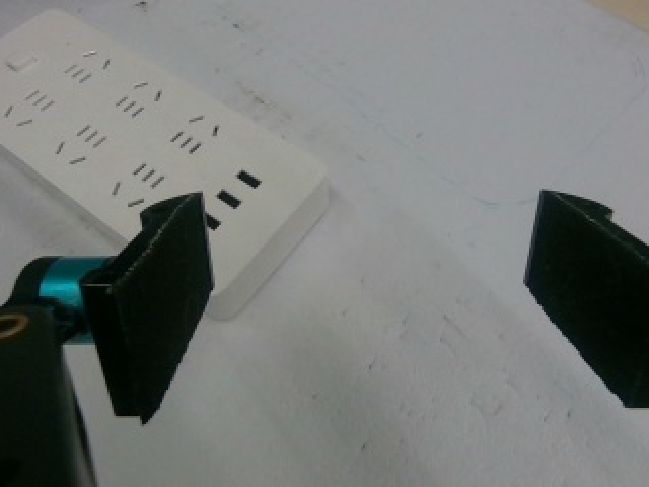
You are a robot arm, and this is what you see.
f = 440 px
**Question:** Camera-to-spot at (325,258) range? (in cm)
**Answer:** 22.1 centimeters

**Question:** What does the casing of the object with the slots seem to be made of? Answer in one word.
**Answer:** Plastic

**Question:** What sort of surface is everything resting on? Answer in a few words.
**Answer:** A scuffed, whitish flat surface

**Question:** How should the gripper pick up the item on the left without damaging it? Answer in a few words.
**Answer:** Grip its sides, avoiding the slots

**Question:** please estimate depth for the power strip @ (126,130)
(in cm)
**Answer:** 22.4 centimeters

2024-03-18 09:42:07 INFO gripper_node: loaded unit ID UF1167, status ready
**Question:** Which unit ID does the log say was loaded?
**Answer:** The log says unit ID UF1167 was loaded.

